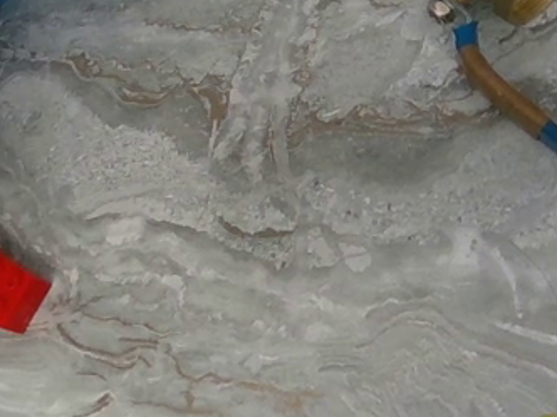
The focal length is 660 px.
- Determine whether pixel (x=438, y=173) is located at a distance greater than 10 centimeters from the camera.
A) No
B) Yes
- B
- How do pixel (x=272, y=339) and pixel (x=49, y=221) compare, which is closer to the camera?
A) pixel (x=49, y=221)
B) pixel (x=272, y=339)
- B
- Which is nearer to us in this shot, pixel (x=247, y=108) or pixel (x=405, y=387)?
A) pixel (x=405, y=387)
B) pixel (x=247, y=108)
- A
- What's the distance from my viewpoint to pixel (x=252, y=372)?
A) 59.6 centimeters
B) 15.1 centimeters
C) 30.1 centimeters
- C
- Find the distance between pixel (x=411, y=190) and the camera.
A) 43.9 centimeters
B) 30.8 centimeters
- B
- Please estimate how far pixel (x=247, y=108) lies from pixel (x=252, y=372).
A) 13.8 centimeters
B) 6.5 centimeters
- A
